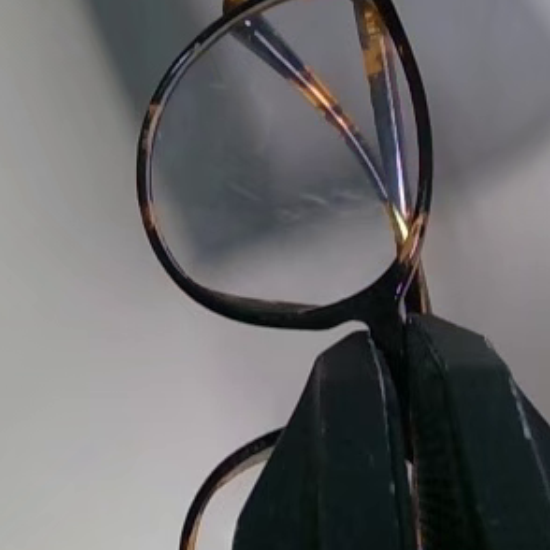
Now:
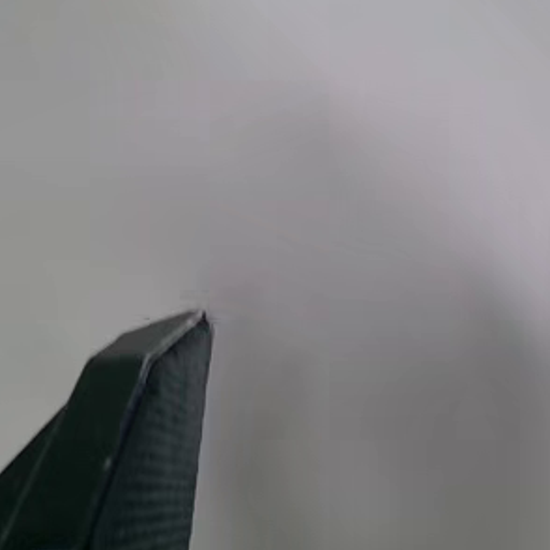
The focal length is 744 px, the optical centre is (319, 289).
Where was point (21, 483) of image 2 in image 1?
on the gripper
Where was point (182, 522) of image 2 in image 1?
on the gripper
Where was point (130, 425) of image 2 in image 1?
on the gripper
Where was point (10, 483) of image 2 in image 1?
on the gripper
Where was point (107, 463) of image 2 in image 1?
on the gripper
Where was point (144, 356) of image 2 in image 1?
on the gripper
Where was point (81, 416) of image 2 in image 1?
on the gripper
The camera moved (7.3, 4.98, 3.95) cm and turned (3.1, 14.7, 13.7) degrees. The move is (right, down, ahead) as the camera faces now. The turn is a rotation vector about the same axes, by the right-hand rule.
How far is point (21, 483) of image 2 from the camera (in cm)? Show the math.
In image 1: it moves with the camera, so can't triangulate
Estimated depth ≈ 6.4 cm
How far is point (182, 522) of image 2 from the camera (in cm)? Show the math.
In image 1: it moves with the camera, so can't triangulate
Estimated depth ≈ 8.2 cm
